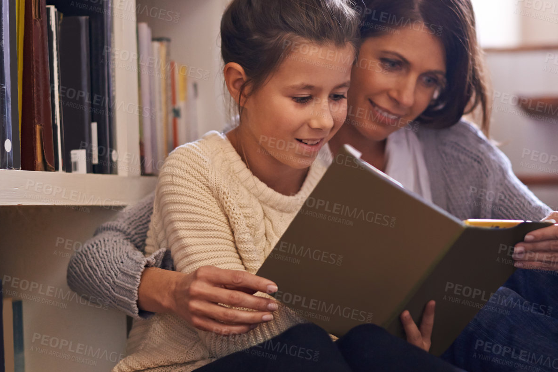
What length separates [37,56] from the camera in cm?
109

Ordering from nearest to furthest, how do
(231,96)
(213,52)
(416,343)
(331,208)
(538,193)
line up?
(331,208), (416,343), (231,96), (213,52), (538,193)

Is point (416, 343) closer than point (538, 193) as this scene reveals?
Yes

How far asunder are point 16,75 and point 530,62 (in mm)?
1758

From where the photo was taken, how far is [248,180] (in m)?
1.10

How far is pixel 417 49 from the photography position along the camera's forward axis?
123cm

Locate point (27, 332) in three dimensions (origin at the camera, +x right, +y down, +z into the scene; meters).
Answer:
(-0.47, 0.27, 1.26)

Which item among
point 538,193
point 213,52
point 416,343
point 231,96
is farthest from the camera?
point 538,193

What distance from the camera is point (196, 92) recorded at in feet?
5.08

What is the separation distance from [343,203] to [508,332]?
1.45 ft

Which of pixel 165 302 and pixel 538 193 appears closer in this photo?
pixel 165 302

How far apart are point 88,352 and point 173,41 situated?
0.72 metres

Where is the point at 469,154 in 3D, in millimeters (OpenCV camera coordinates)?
(387, -64, 1317)

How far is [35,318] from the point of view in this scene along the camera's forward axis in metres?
1.26

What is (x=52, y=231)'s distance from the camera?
125 cm

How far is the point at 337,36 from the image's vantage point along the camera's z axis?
108 centimetres

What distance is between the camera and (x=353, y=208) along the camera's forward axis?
0.79 m

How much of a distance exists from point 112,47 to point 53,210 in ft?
1.07

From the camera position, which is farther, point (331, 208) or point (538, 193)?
point (538, 193)

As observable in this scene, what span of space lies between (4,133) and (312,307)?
0.53m

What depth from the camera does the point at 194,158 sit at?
107cm

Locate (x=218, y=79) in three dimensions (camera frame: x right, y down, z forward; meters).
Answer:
(-0.14, -0.25, 1.52)

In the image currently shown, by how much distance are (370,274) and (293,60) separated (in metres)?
0.39
